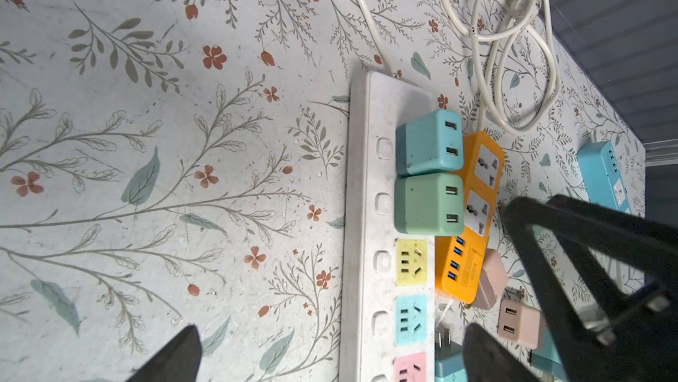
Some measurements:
Q1. Is the pastel teal cube plug @ column 429, row 198 right of the gripper or left of it?
A1. right

Q2. side-to-side offset of the orange power strip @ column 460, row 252 from fingertips
I need it in cm. No need to be exact. Leave out the unit. Positive means right.
A2. 12

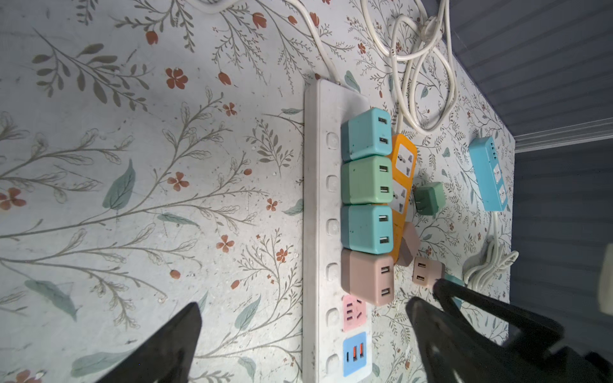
Q3. Is the teal plug @ column 367, row 226 right of the gripper or left of it?
A3. right

Q4. side-to-side offset of the white power strip from fingertips
I need it in cm. No need to be exact. Leave out the unit. Positive means right.
A4. 3

